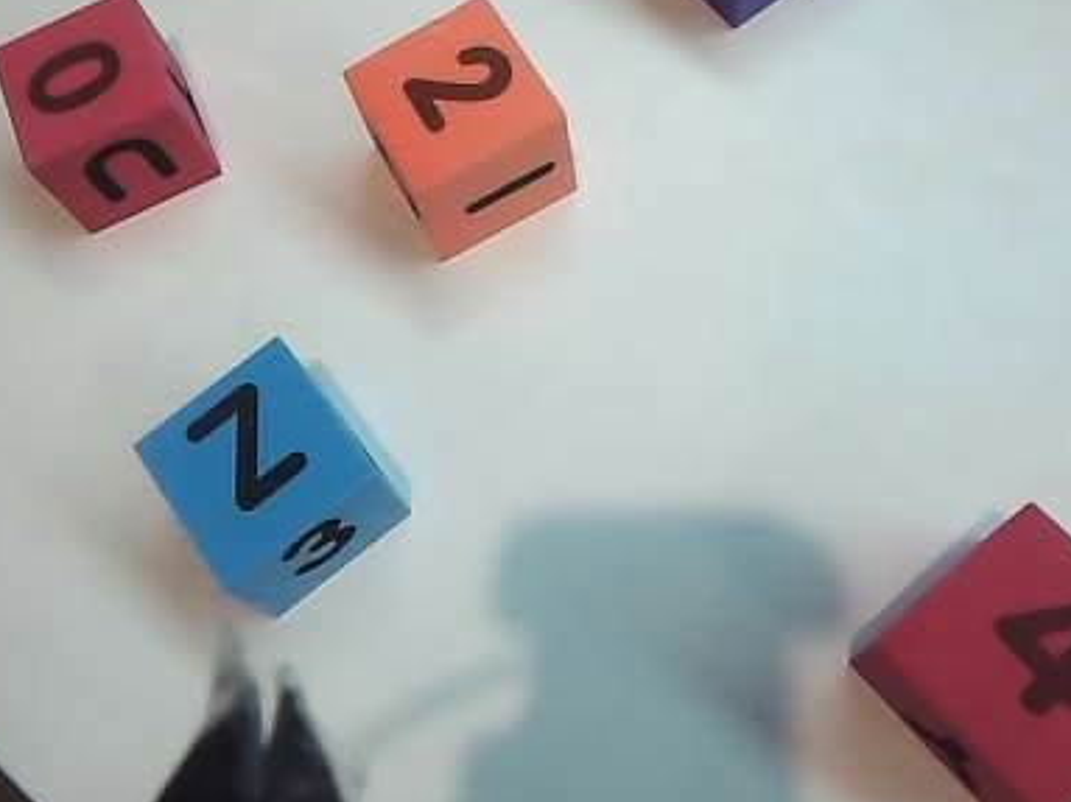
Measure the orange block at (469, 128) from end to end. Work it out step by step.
Physical size ~ 6.7 cm
Endpoints: (417, 32), (519, 218)
Size in pixels = sqrt((519 - 417)**2 + (218 - 32)**2) = 212 px
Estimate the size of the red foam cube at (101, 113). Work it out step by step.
Physical size ~ 6.9 cm
Endpoints: (58, 18), (145, 209)
Size in pixels = sqrt((145 - 58)**2 + (209 - 18)**2) = 210 px
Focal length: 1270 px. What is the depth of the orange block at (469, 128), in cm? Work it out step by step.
Distance from the camera = focal length * physical size / size in pixels = 1270 * 6.7 / 212 = 40.1 cm
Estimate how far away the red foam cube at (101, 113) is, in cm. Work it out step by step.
Distance from the camera = focal length * physical size / size in pixels = 1270 * 6.9 / 210 = 41.7 cm
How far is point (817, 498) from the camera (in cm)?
35.5
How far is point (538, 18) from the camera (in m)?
0.44
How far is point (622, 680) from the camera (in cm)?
34.6
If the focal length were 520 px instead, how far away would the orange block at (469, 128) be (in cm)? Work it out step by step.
Distance from the camera = focal length * physical size / size in pixels = 520 * 6.7 / 212 = 16.4 cm
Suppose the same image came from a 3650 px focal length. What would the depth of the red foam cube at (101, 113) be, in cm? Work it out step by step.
Distance from the camera = focal length * physical size / size in pixels = 3650 * 6.9 / 210 = 119.9 cm
